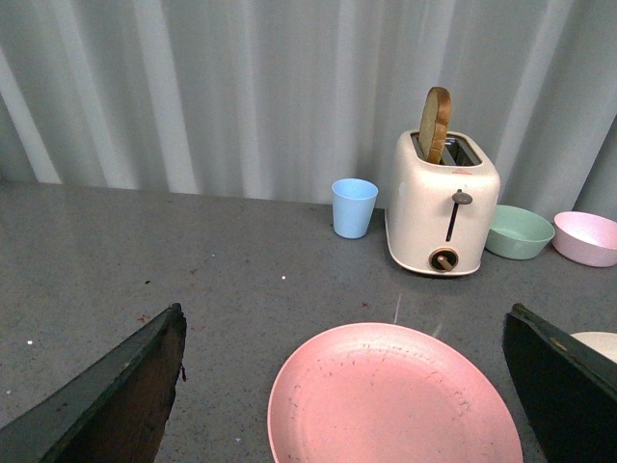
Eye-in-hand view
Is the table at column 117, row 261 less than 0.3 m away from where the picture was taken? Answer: No.
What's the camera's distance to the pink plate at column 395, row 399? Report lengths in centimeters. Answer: 39.9
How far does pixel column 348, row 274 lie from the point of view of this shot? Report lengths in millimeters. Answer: 581
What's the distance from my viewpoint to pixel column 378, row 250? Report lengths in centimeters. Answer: 64.2
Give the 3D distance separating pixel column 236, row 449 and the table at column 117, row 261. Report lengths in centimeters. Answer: 36.3
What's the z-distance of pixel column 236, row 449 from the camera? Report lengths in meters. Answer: 0.351
